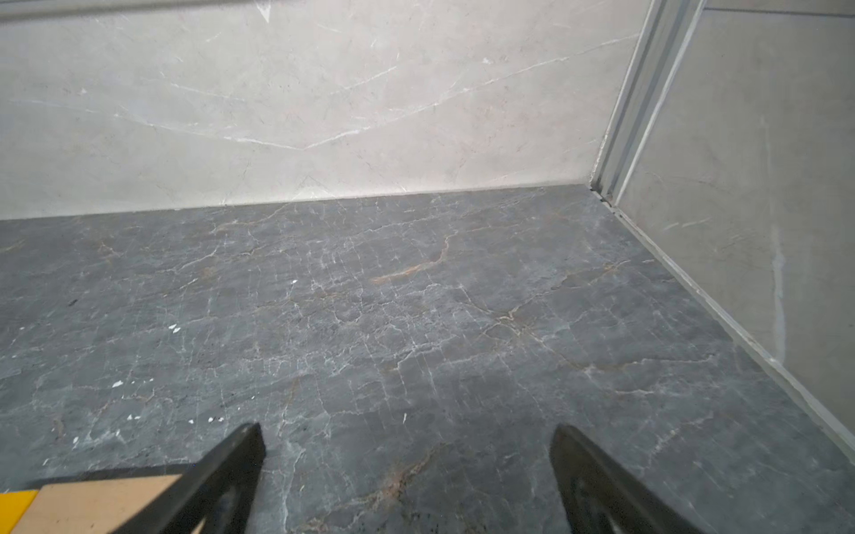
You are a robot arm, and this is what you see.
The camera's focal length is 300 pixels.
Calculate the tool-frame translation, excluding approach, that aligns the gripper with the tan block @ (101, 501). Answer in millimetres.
left 174 mm / down 96 mm
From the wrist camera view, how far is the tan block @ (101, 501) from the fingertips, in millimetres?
201 mm
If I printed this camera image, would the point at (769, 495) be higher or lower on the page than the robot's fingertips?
lower
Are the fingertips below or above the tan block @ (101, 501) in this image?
above
